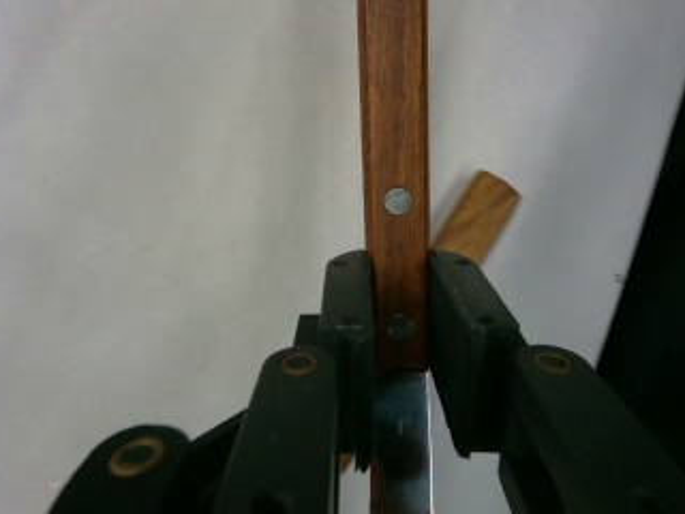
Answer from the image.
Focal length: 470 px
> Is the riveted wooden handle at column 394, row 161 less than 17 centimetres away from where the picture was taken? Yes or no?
yes
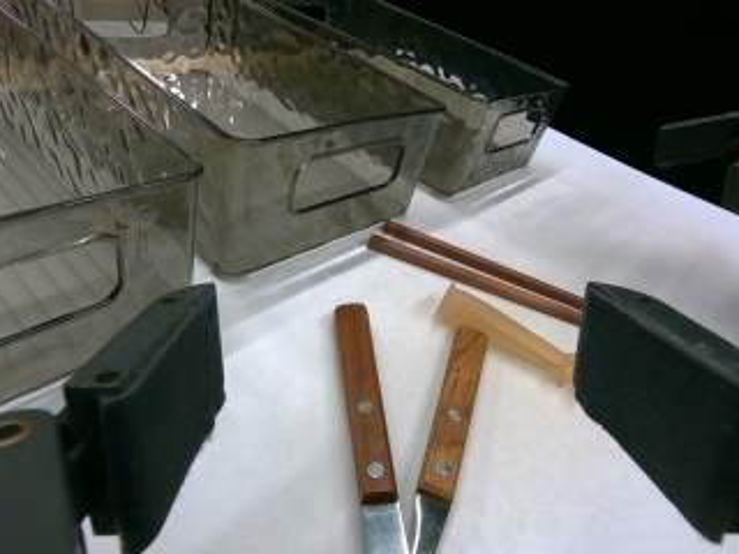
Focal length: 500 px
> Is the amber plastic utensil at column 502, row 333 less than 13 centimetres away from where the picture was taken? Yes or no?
no
